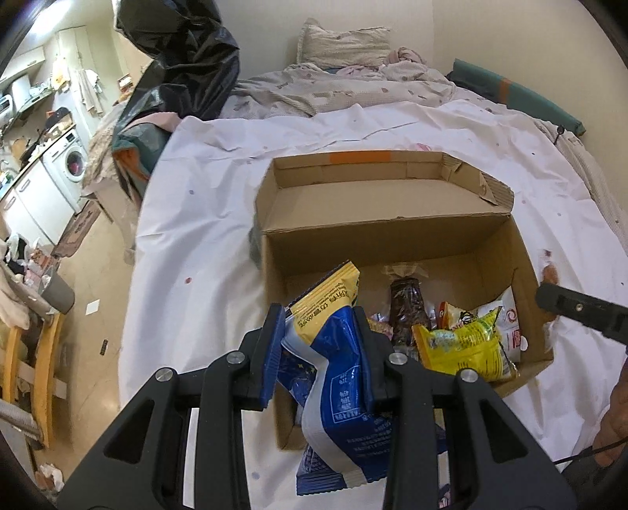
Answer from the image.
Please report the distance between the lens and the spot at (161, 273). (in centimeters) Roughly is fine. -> 31 centimeters
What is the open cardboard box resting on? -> A white sheet on the bed
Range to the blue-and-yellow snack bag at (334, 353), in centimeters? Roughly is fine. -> 9 centimeters
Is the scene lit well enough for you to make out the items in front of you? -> Yes, the scene is evenly lit and the nearby items are clearly visible.
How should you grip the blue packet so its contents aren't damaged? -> Gently, without squeezing hard
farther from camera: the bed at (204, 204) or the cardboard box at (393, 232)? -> The bed
